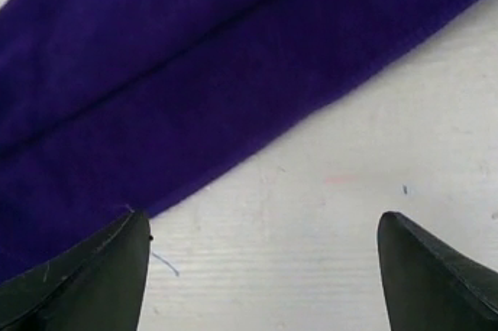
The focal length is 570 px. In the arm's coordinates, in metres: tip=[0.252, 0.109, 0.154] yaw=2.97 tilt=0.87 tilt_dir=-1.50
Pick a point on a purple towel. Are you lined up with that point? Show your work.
Purple towel: at (219, 7)
Where the gripper would land, going straight down: (342, 184)
Error right in the picture: about -0.059 m
Error up in the picture: about 0.086 m
Picture right, in the arm's axes = (cos(yaw), sin(yaw)) = (cos(2.97), sin(2.97)) = (-0.985, 0.171)
Picture up, in the arm's axes = (-sin(yaw), cos(yaw)) = (-0.171, -0.985)
Move = error right * picture right + error up * picture up = -0.059 * (-0.985, 0.171) + 0.086 * (-0.171, -0.985) = (0.043, -0.095) m
Goal = tip + move = (0.252, 0.109) + (0.043, -0.095) = (0.295, 0.014) m
Distance to move = sqrt(0.043^2 + (-0.095)^2) = 0.104 m
Lined up (within 0.02 m)? 0.104 >= 0.02, so no
